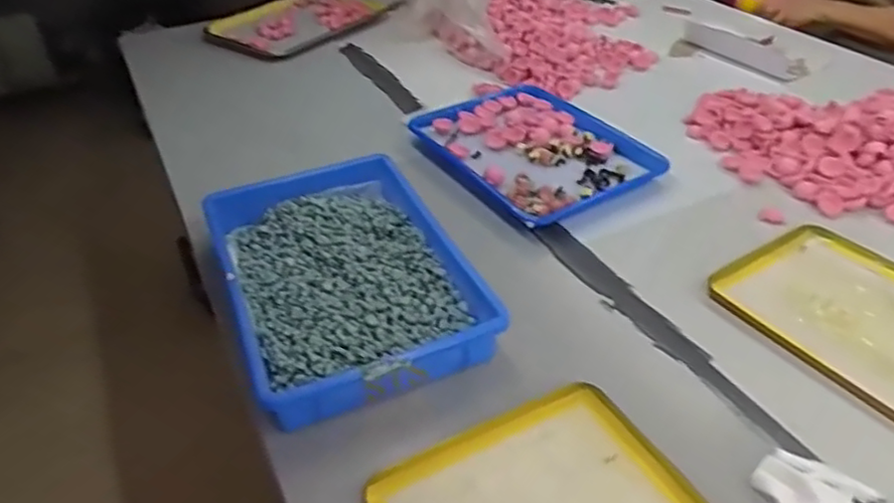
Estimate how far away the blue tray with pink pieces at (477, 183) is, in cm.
100.5
